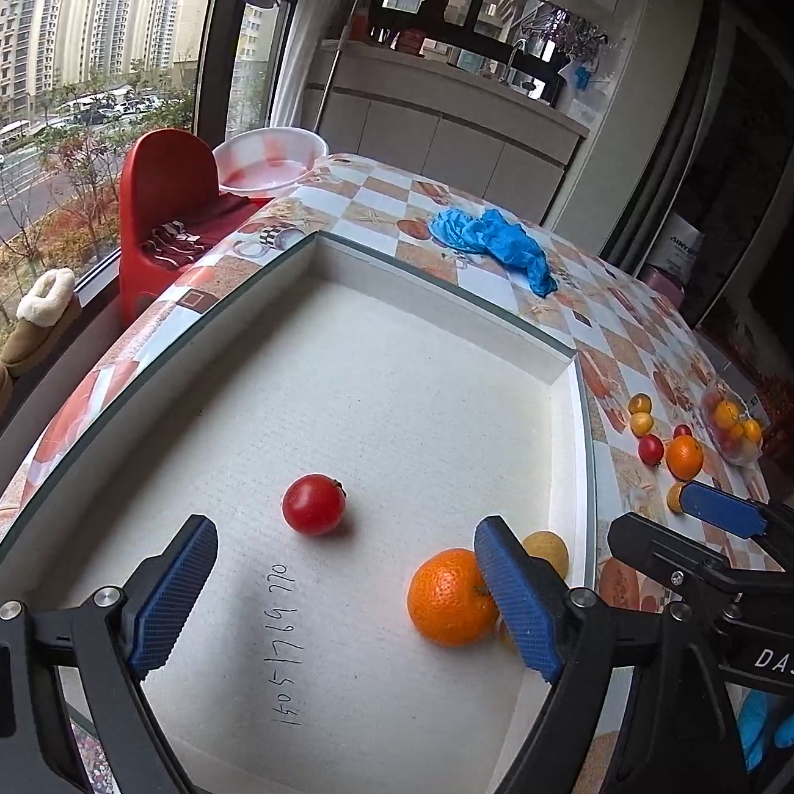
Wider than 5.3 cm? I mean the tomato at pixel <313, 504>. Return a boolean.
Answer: False
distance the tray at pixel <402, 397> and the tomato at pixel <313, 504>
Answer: 9.7 cm
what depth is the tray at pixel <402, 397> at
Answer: 21.0 cm
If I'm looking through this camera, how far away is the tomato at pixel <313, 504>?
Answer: 13.5 cm
